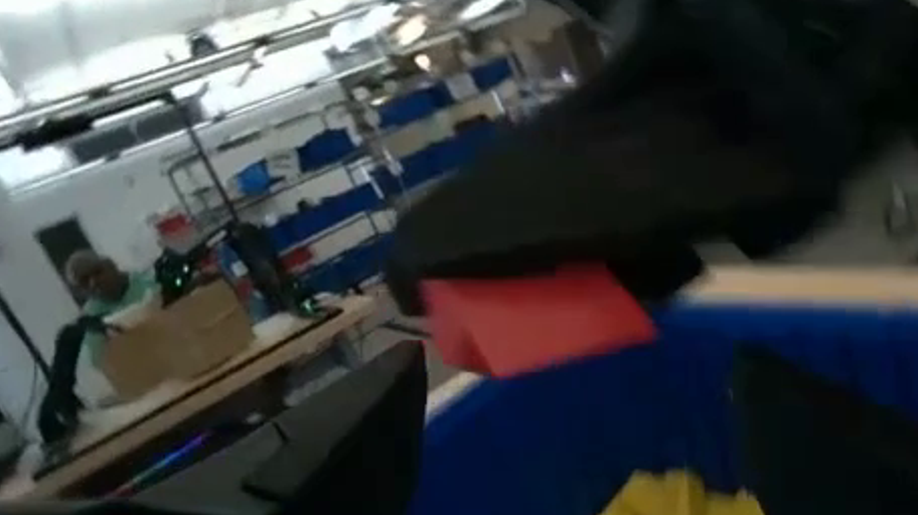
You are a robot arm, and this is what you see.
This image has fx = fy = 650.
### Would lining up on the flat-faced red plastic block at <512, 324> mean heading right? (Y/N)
N

